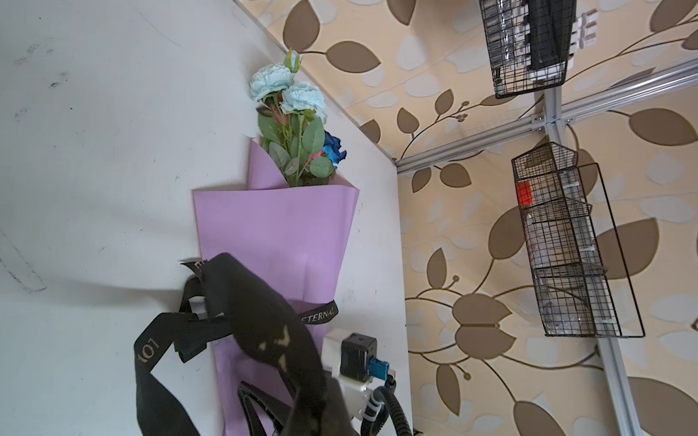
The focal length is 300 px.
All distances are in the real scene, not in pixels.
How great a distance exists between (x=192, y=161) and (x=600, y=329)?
801 millimetres

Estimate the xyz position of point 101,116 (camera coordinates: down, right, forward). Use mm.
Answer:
(-96, -250, 277)

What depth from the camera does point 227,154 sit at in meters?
0.403

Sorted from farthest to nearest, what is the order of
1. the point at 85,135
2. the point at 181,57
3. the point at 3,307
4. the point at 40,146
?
the point at 181,57 → the point at 85,135 → the point at 40,146 → the point at 3,307

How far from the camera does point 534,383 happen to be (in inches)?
27.53

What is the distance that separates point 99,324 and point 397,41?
2.081 feet

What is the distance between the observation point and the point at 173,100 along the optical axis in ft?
1.136

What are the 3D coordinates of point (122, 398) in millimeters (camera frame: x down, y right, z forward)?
(156, -210, 248)

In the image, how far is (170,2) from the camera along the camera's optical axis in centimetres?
36.9

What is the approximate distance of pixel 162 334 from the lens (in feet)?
0.868

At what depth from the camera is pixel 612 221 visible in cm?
69.7

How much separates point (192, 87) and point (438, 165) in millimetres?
769

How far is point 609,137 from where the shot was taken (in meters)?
0.753

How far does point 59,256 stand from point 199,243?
131 mm

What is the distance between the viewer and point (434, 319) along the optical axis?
0.848 metres

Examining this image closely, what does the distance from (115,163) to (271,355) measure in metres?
0.305

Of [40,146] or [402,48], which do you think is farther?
[402,48]

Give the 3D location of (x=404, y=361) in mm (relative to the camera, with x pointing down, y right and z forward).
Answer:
(343, 139, 759)

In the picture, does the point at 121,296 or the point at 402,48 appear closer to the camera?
the point at 121,296

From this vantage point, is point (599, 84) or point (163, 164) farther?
point (599, 84)

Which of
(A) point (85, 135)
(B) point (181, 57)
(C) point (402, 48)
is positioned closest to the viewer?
(A) point (85, 135)

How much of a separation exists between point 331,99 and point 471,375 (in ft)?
2.390

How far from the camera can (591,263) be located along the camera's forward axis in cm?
67.1
